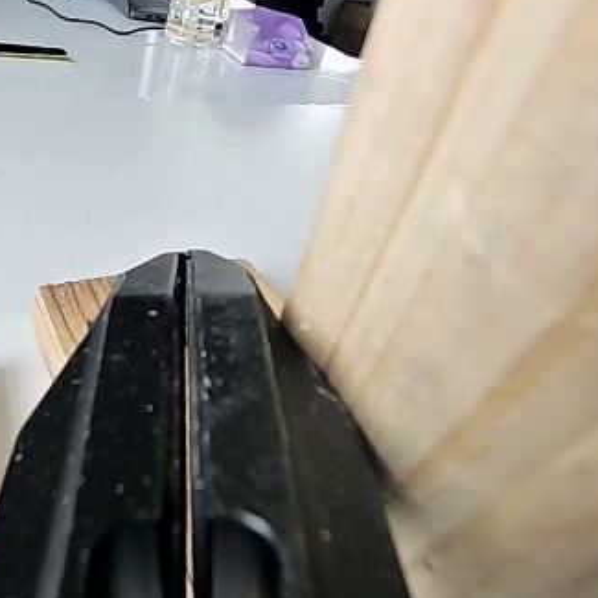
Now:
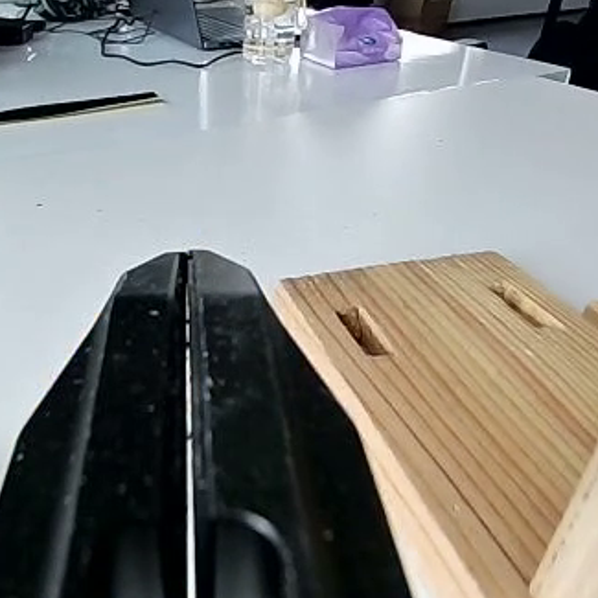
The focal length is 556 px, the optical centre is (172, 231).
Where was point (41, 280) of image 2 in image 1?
out of view
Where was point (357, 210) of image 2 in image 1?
[206, 200]
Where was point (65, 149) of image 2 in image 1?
out of view
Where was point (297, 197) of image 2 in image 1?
[158, 178]
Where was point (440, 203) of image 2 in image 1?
[279, 206]
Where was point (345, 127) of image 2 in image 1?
[228, 123]
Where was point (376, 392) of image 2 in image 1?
hidden
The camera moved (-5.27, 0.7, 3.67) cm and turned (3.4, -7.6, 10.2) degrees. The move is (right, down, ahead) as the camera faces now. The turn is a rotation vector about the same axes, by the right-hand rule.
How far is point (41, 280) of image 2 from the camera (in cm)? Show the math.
Match in image 1: out of view, so can't triangulate
Depth ≈ 34.4 cm
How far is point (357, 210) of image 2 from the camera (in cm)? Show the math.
Match in image 1: (206, 200)
Lens distortion: small
Corrected for the turn = (206, 200) rotated by (-3.4, 7.6, -10.2) degrees = (277, 220)
Parallax in x = 277 - 357 = -80 px
Pixels from centre = 277 - 172 = 105 px
Depth = (focal length · move right - pixels from centre · move ahead) / parallax = (556 · (-5.27) - 105 · 3.67) / (-80) = (-2930.12 - 385.35) / (-80) = -3315.47 / (-80) = 41.4 cm
